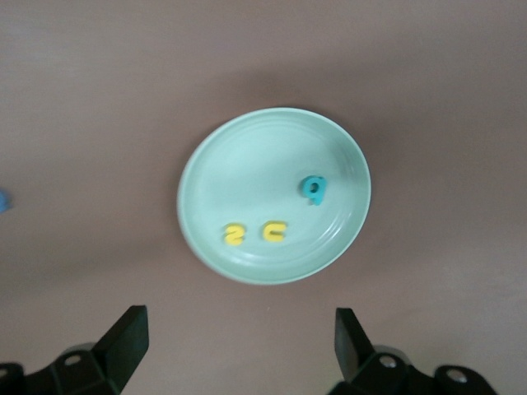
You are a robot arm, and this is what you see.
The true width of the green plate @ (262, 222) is one hundred ninety-nine millimetres.
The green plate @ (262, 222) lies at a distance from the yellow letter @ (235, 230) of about thirty-two millimetres.
